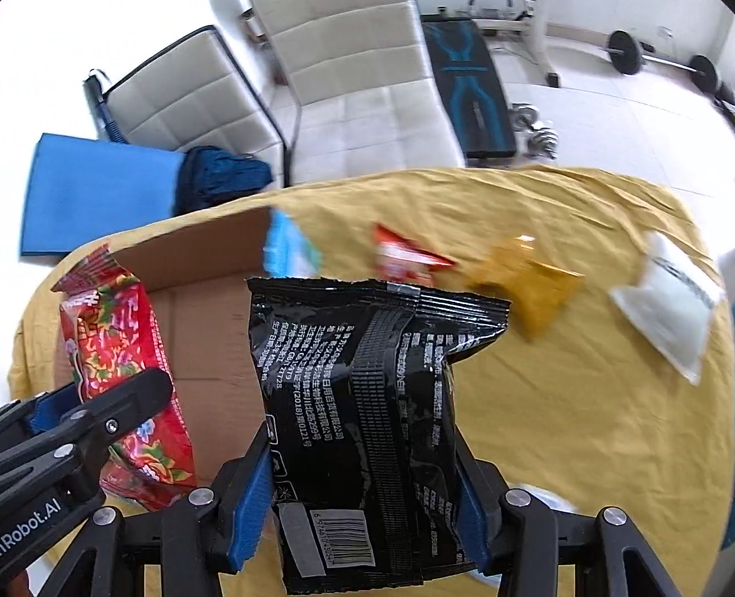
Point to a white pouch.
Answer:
[669,303]

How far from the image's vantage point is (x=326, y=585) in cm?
9.4

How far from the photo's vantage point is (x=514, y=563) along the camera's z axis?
50 mm

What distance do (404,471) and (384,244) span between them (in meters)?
0.24

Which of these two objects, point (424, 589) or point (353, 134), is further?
point (353, 134)

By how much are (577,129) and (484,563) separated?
65.10 inches

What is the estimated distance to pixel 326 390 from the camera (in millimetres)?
90

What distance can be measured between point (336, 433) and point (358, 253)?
0.913ft

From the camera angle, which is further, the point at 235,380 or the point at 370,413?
the point at 235,380

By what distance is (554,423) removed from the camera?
269 millimetres

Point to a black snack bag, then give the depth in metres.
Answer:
(361, 408), 0.089 metres

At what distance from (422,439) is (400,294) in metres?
0.04

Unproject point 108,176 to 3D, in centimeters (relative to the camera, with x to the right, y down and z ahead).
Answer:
(-60.7, -31.7, 62.1)

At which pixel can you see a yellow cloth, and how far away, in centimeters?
(556, 419), 27.0 centimeters

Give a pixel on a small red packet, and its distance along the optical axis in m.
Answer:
(406, 255), 0.301 m

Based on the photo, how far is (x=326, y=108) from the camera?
0.89 meters

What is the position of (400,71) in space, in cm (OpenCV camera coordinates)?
(9.8, -65.0, 82.7)

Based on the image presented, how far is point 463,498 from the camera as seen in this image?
3.12 inches

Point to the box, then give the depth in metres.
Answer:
[204,308], 0.375 metres

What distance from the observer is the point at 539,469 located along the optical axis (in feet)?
0.85

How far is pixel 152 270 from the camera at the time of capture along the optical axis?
346mm

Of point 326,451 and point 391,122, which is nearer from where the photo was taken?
point 326,451

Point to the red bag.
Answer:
[126,364]
